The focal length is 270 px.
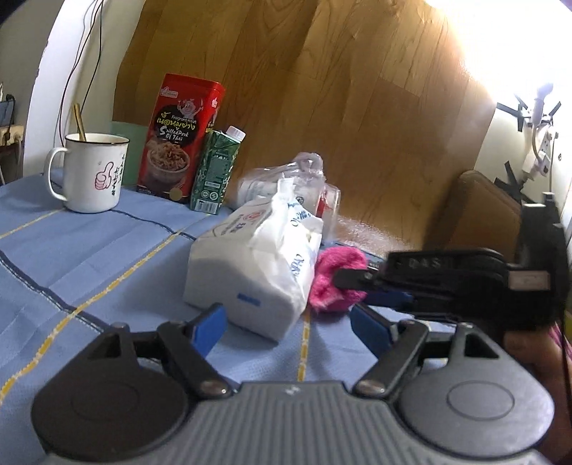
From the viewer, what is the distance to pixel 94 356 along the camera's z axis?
66 mm

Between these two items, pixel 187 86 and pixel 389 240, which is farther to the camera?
pixel 389 240

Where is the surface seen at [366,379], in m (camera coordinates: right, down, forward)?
(0.020, 0.036, 0.063)

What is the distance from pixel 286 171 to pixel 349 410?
0.397m

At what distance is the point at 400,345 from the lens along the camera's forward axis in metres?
0.079

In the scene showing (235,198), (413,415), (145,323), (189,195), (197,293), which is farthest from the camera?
(235,198)

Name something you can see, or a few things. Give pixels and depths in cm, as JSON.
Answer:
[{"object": "green carton", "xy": [215, 168], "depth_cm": 36.1}, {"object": "white enamel mug", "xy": [91, 172], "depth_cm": 23.0}, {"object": "red tin", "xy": [181, 138], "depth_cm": 33.8}]

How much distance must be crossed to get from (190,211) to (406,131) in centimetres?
40.2

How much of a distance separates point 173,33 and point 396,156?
0.511 m

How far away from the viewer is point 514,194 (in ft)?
1.518

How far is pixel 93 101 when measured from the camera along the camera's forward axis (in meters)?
0.382

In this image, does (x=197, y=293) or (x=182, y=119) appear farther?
(x=182, y=119)

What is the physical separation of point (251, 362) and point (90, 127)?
564mm

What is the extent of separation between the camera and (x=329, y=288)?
222mm

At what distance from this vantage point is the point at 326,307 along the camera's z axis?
0.222 m

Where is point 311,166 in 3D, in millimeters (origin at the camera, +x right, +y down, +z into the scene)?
(32, -130, 436)

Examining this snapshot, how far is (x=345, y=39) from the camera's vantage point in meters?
0.374

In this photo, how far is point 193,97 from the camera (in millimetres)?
316
